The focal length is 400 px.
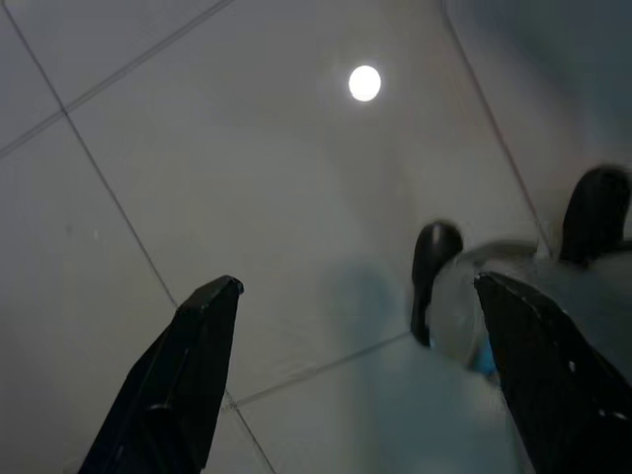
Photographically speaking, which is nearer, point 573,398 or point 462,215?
point 573,398

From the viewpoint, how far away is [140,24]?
0.612m

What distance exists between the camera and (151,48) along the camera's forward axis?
2.015 ft

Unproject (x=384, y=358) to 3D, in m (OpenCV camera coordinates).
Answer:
(0.104, 0.197, 0.641)

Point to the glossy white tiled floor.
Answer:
(197, 157)

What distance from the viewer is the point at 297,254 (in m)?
0.634

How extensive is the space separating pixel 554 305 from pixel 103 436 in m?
0.089

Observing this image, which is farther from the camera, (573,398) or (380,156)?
(380,156)

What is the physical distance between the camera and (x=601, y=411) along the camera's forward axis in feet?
0.209

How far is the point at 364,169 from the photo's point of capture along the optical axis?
1.967 feet

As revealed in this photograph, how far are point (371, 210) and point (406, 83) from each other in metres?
0.189

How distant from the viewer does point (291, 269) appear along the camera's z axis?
2.098 feet

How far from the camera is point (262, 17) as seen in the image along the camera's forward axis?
58.1cm

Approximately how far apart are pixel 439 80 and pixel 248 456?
0.691m

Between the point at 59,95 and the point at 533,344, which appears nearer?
the point at 533,344

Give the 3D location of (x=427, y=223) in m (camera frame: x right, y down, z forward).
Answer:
(0.160, -0.018, 0.600)

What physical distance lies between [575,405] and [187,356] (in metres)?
0.069

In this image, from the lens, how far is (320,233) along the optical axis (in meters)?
0.625
